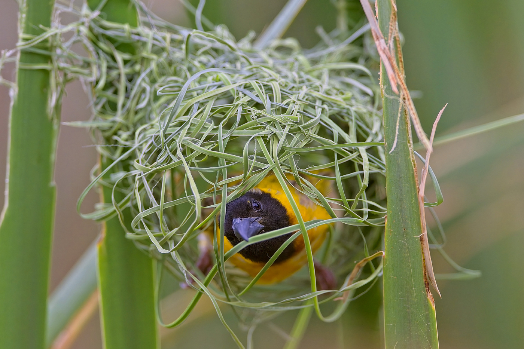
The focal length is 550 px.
Q: Tell me how far into the scene the point at (120, 284) sits, measured from the camera.
A: About 271 mm.
Q: How far does the camera sit from the weaver bird?
A: About 258 mm.
Q: Which one is closer to the lens, the point at (111, 122) or the point at (483, 147), in this image?
A: The point at (111, 122).
Q: Camera distance of the point at (483, 192)?
A: About 341 mm.
Q: Estimate how far the weaver bird seen at (270, 218) lies from the point at (111, 122) in the physical scene.
A: About 97 mm.
